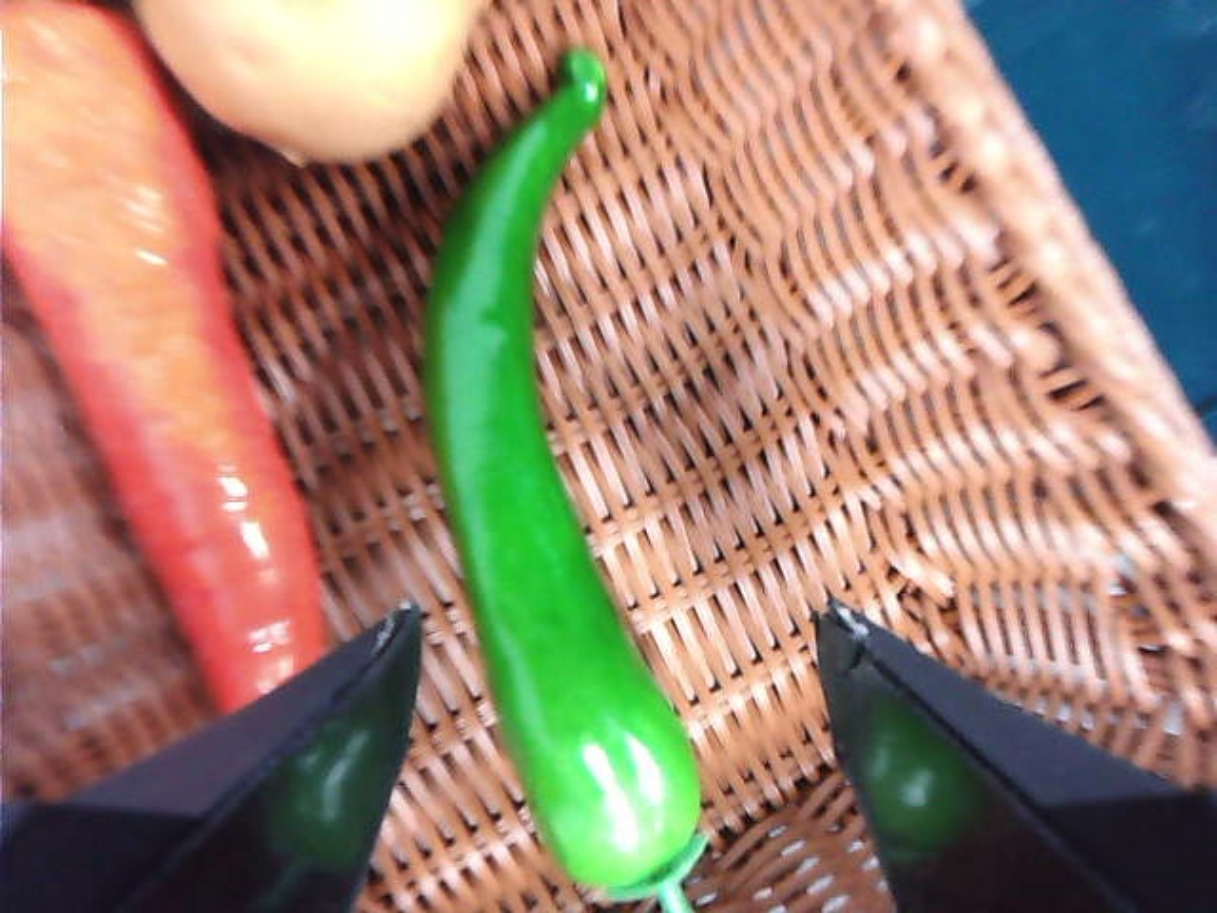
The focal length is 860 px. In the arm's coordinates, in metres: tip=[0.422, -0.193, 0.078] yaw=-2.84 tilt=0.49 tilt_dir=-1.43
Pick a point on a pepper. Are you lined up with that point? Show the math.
Pepper: pixel (523, 552)
Spot straight below the gripper: (611, 623)
Error right in the image ≈ -0.016 m
Error up in the image ≈ 0.013 m
Image right, in the arm's axes = (cos(yaw), sin(yaw)) = (cos(-2.84), sin(-2.84)) = (-0.955, -0.297)
Image up, in the arm's axes = (-sin(yaw), cos(yaw)) = (0.297, -0.955)
Move = error right · image right + error up · image up = -0.016 · (-0.955, -0.297) + 0.013 · (0.297, -0.955) = (0.019, -0.008) m
New position = tip + move = (0.422, -0.193) + (0.019, -0.008) = (0.441, -0.201) m
Length of the move = √(0.019² + (-0.008)²) = 0.021 m
Lined up (within 0.02 m)? 0.021 ≥ 0.02, so no
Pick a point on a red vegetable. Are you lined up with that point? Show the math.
Red vegetable: pixel (162, 381)
Spot straight below the gripper: (611, 623)
Error right in the image ≈ -0.079 m
Error up in the image ≈ 0.043 m
Image right, in the arm's axes = (cos(yaw), sin(yaw)) = (cos(-2.84), sin(-2.84)) = (-0.955, -0.297)
Image up, in the arm's axes = (-sin(yaw), cos(yaw)) = (0.297, -0.955)
Move = error right · image right + error up · image up = -0.079 · (-0.955, -0.297) + 0.043 · (0.297, -0.955) = (0.088, -0.018) m
New position = tip + move = (0.422, -0.193) + (0.088, -0.018) = (0.510, -0.211) m
Length of the move = √(0.088² + (-0.018)²) = 0.090 m
Lined up (within 0.02 m)? 0.090 ≥ 0.02, so no
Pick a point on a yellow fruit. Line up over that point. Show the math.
Yellow fruit: pixel (314, 65)
Spot straight below the gripper: (611, 623)
Error right in the image ≈ -0.052 m
Error up in the image ≈ 0.097 m
Image right, in the arm's axes = (cos(yaw), sin(yaw)) = (cos(-2.84), sin(-2.84)) = (-0.955, -0.297)
Image up, in the arm's axes = (-sin(yaw), cos(yaw)) = (0.297, -0.955)
Move = error right · image right + error up · image up = -0.052 · (-0.955, -0.297) + 0.097 · (0.297, -0.955) = (0.078, -0.077) m
New position = tip + move = (0.422, -0.193) + (0.078, -0.077) = (0.500, -0.270) m
Length of the move = √(0.078² + (-0.077)²) = 0.110 m
Lined up before moving (within 0.02 m)? 0.110 ≥ 0.02, so no
